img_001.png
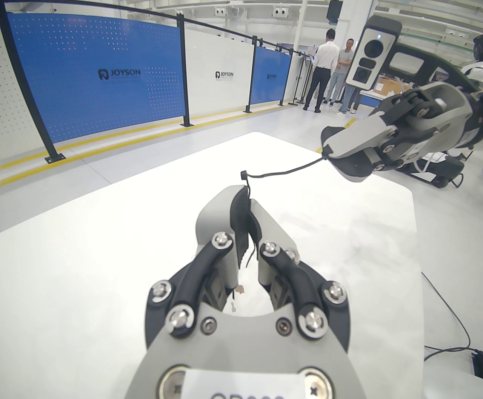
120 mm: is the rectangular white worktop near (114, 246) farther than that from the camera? Yes.
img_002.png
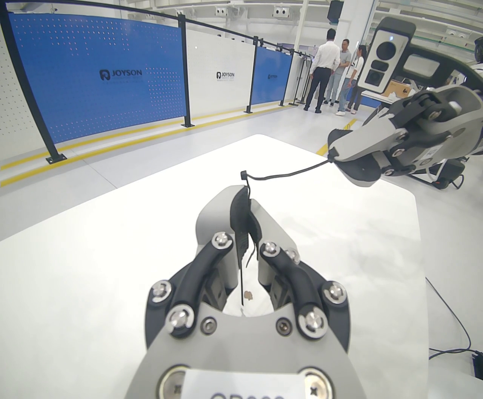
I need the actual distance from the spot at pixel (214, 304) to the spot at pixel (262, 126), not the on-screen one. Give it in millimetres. 3084
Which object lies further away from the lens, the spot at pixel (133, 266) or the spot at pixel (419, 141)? spot at pixel (133, 266)
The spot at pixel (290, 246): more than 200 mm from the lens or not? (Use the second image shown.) No.
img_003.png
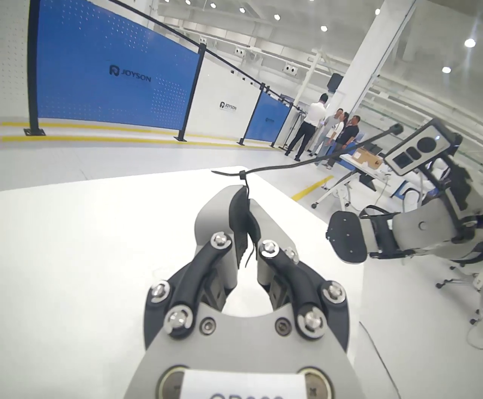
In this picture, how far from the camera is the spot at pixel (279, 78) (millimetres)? 5142
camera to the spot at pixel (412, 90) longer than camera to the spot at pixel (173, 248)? Yes.
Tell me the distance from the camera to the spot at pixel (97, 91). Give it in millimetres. 1493
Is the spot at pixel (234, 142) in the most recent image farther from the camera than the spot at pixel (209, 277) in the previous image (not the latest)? Yes.
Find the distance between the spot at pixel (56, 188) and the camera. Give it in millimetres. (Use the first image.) 1221
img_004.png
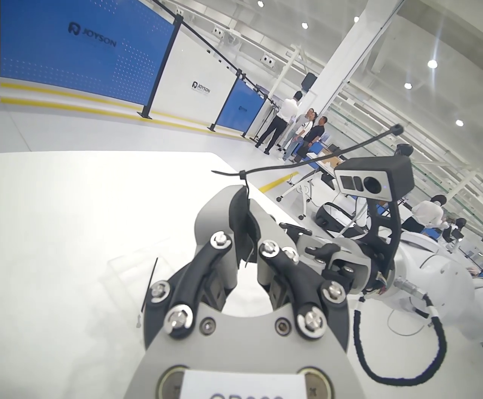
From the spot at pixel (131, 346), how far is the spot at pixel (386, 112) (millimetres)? 6223
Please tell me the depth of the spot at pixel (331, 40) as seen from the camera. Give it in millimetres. 3993
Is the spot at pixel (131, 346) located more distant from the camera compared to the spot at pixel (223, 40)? No.
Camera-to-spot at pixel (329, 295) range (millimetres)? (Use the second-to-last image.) 70
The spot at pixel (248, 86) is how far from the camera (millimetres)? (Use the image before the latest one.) 2911
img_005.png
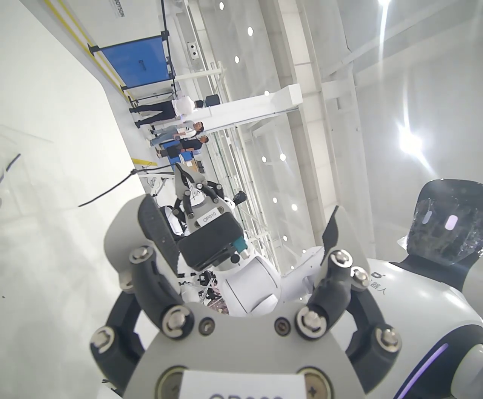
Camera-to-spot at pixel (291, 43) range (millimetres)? 3824
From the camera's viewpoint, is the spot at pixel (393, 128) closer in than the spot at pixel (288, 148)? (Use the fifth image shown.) Yes.
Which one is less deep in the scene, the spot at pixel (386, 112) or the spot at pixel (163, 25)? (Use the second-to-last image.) spot at pixel (163, 25)
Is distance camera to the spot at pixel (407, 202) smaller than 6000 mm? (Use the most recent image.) Yes.
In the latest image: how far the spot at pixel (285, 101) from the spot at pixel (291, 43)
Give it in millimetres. 1191
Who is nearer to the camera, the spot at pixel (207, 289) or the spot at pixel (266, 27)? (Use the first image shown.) spot at pixel (207, 289)
